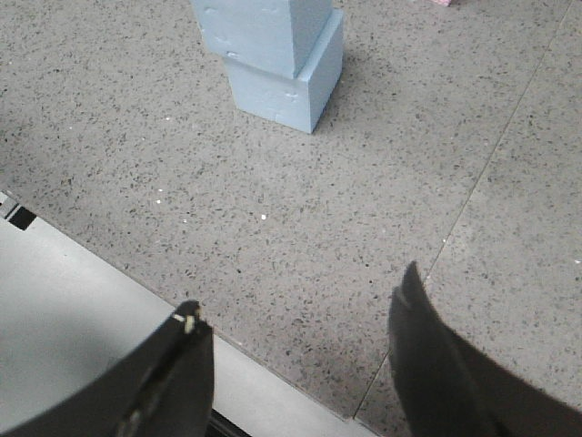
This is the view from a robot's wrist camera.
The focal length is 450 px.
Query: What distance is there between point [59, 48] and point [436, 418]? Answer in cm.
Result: 39.1 cm.
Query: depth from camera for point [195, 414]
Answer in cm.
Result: 10.0 cm.
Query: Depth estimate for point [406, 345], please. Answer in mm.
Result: 98 mm.
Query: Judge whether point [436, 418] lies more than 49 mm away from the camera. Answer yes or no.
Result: Yes.
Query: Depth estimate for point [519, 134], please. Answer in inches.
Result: 12.3 in.
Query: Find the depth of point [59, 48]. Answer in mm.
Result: 365 mm.
